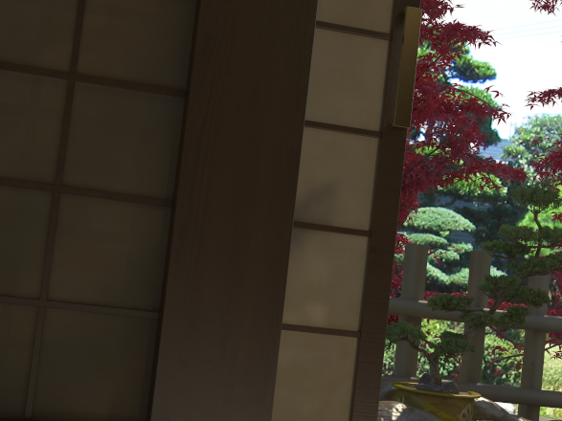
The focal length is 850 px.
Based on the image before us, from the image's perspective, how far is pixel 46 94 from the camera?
1848mm

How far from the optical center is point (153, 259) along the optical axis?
6.16 feet

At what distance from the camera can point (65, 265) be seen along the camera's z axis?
72.2 inches

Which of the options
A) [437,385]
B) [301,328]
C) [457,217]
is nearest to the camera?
[301,328]

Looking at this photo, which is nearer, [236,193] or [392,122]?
[236,193]

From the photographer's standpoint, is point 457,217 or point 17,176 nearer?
point 17,176

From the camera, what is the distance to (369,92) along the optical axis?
2.14 meters

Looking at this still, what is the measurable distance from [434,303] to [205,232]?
2.68 metres

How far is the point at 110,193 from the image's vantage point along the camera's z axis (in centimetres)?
186

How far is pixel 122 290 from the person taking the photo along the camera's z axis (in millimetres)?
1856

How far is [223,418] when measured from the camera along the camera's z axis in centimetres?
180

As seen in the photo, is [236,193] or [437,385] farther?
[437,385]

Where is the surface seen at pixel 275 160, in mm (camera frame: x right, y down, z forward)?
(-13, -110, 1860)

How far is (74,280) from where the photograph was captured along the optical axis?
1835 millimetres

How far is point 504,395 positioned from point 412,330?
990mm

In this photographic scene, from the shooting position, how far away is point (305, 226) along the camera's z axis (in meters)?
2.07

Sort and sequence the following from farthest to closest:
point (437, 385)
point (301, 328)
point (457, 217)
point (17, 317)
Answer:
1. point (457, 217)
2. point (437, 385)
3. point (301, 328)
4. point (17, 317)

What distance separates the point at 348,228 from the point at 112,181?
1.95 ft

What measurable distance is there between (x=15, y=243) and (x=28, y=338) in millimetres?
206

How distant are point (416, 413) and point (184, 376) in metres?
2.36

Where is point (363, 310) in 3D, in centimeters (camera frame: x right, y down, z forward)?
(20, 25, 208)

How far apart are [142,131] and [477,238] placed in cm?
727

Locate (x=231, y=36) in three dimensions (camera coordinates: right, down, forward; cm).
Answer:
(-11, -38, 185)
